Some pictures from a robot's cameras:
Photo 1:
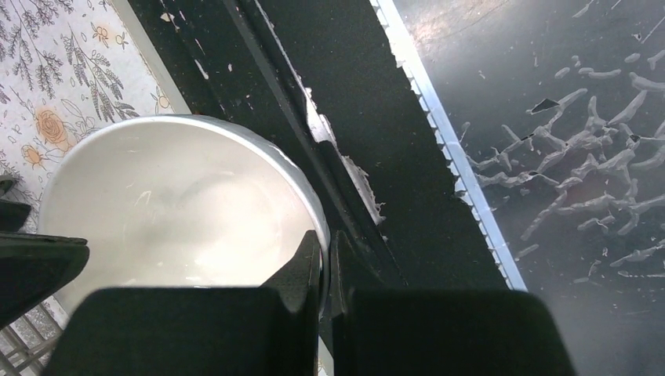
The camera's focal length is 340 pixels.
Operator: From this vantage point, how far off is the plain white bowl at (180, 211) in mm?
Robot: 175 mm.
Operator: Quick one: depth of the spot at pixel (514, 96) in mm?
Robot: 185 mm.
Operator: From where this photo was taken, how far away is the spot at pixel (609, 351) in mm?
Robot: 215 mm.
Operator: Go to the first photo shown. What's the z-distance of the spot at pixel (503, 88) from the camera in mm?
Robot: 185 mm.
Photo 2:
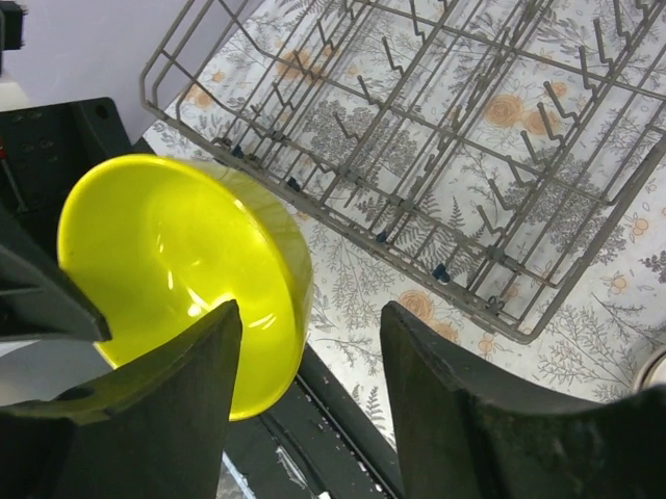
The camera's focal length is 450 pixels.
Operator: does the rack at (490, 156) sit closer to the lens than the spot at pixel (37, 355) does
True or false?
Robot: True.
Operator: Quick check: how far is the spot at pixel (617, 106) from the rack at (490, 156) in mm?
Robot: 128 mm.
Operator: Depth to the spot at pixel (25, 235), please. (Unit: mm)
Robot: 186 mm.
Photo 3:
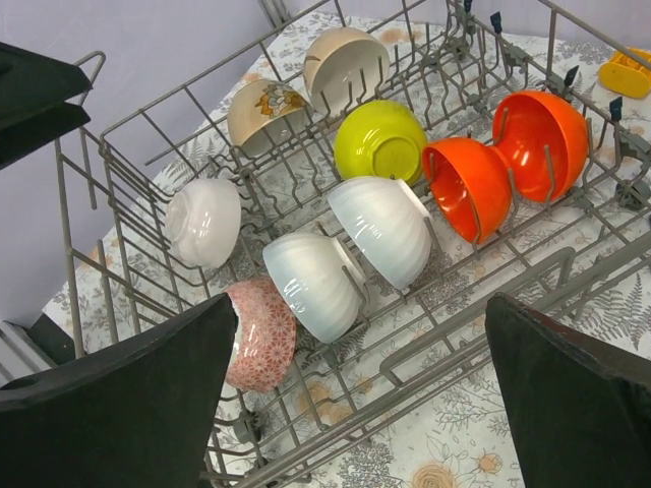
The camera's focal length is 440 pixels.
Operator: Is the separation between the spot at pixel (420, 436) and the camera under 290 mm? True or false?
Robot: False.
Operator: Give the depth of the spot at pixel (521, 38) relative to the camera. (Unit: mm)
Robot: 627 mm.
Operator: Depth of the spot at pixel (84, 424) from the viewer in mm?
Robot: 73 mm.
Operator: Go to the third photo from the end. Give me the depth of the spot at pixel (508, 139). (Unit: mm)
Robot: 192 mm.
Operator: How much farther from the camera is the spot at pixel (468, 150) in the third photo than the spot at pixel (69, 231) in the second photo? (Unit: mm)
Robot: 212 mm.
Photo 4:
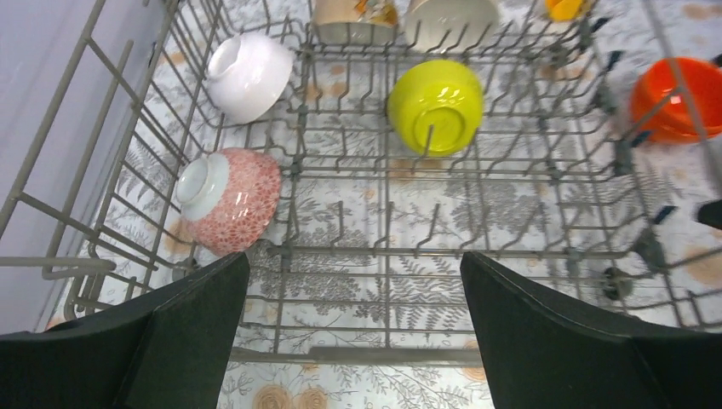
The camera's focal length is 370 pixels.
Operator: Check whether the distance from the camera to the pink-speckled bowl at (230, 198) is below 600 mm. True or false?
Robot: True.
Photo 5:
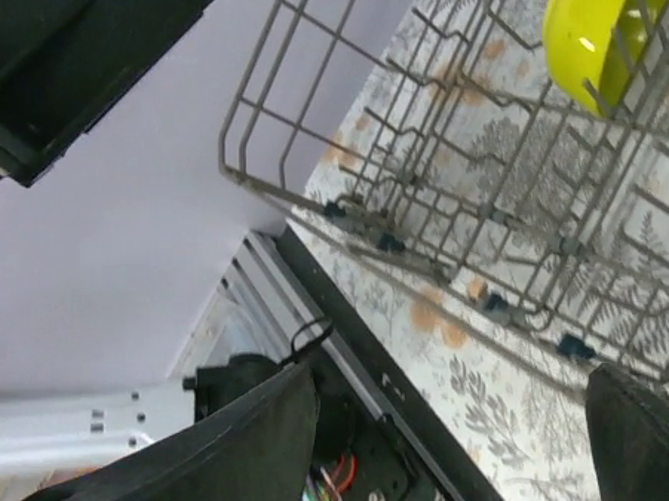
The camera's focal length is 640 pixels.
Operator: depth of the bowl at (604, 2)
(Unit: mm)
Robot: 344 mm.
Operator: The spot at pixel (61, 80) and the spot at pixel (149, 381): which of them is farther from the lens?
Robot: The spot at pixel (149, 381).
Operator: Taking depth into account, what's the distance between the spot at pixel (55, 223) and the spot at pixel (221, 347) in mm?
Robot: 220 mm.
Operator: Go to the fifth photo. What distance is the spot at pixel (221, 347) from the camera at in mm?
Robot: 793 mm.
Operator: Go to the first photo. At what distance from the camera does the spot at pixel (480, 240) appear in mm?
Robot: 213 mm.
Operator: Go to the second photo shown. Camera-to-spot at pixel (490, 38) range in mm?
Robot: 526 mm.
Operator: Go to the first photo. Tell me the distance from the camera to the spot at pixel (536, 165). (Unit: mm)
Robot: 192 mm.
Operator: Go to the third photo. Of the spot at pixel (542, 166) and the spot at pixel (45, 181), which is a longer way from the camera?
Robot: The spot at pixel (45, 181).
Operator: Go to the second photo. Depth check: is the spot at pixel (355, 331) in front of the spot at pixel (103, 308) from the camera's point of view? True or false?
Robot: False.
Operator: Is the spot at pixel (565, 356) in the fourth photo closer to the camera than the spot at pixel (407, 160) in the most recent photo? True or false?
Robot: True.
